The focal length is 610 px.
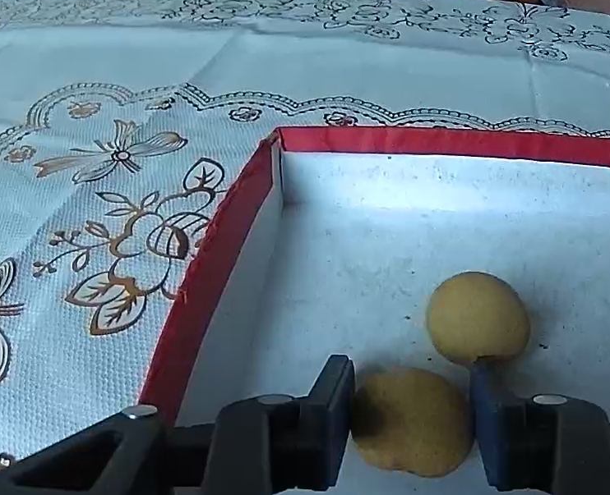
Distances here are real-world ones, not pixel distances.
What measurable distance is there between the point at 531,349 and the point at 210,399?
100mm

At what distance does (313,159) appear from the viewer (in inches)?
9.30

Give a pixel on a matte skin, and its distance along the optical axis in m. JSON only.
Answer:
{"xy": [411, 423], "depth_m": 0.136}

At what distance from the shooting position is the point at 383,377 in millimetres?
145

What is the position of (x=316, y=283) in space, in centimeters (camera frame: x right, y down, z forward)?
(0.4, 1.2, 21.4)

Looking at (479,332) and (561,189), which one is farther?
(561,189)

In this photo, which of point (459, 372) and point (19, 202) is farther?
point (19, 202)

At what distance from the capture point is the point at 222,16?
1.552 feet

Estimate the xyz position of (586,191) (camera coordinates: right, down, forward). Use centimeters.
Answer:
(11.2, -2.2, 22.9)

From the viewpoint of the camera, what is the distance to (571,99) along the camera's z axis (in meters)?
0.335

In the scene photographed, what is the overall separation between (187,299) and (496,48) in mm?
325

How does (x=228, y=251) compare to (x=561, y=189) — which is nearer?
(x=228, y=251)

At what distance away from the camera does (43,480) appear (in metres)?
0.083

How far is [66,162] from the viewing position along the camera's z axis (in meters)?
0.293

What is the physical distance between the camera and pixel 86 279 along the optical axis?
0.726ft

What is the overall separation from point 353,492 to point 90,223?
0.161 metres

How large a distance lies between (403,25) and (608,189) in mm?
261

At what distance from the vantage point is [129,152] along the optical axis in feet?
0.964
